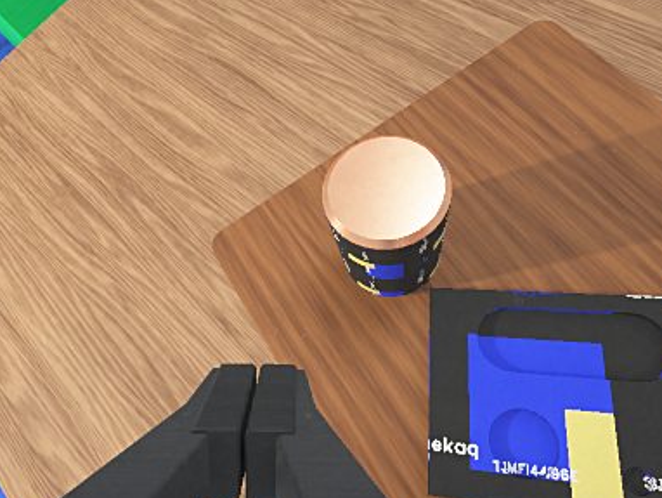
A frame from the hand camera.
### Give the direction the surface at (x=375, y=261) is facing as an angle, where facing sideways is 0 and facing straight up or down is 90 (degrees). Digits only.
0

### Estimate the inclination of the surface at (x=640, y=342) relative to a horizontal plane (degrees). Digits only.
0

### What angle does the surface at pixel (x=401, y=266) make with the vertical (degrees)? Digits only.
0

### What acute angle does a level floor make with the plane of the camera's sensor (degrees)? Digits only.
23

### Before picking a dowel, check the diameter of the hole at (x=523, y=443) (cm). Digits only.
4

